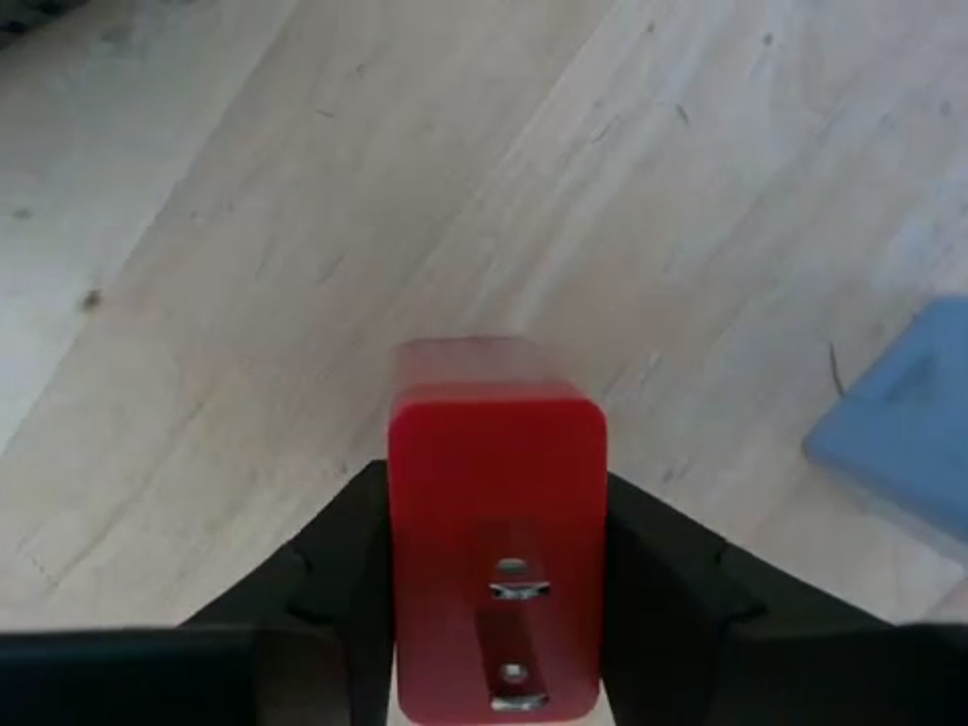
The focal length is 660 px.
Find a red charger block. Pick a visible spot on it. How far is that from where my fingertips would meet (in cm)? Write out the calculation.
Where the fingertips would meet: pixel (479, 483), depth ≈ 11.0 cm
Red charger block: pixel (495, 529), depth ≈ 8.1 cm
Ahead = object depth − fingertip depth = 8.1 − 11.0 = -2.9 cm
Right of the fingertips ≈ -0.1 cm
Down from the fingertips ≈ 0.1 cm
Total distance = √(ahead² + right² + down²) = √((-2.9)² + (-0.1)² + 0.1²) = 2.9 cm
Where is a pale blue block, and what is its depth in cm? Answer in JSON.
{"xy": [958, 432], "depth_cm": 10.9}
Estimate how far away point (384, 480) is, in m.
0.10
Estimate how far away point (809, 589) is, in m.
0.06
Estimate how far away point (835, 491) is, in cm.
14.1
